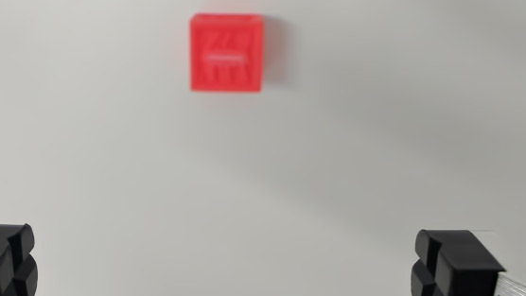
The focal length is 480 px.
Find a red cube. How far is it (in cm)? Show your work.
Position in the image: (225, 41)
Edges: (190, 52), (262, 52)
Apparent size = 262 - 190 = 72 px
Real size ≈ 5.3 cm
Depth = focal length × real size / apparent size = 480 × 5.3 / 72 = 35.3 cm
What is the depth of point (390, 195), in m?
0.438
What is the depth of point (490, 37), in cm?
40.1
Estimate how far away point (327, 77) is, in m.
0.408
